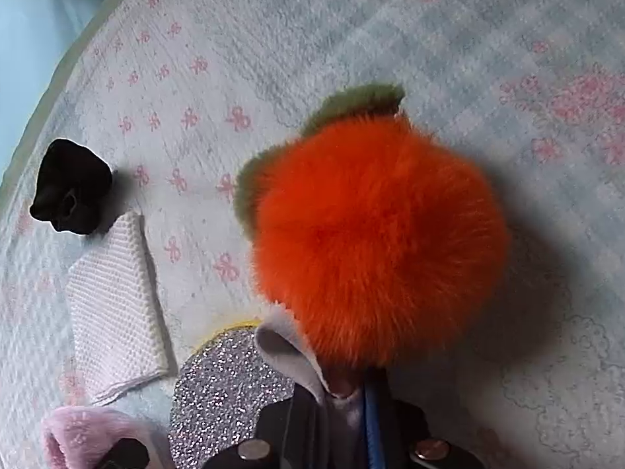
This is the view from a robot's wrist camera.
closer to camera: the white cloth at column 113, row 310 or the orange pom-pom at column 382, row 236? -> The orange pom-pom
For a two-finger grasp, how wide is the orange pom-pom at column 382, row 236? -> Approx. 5.8 cm
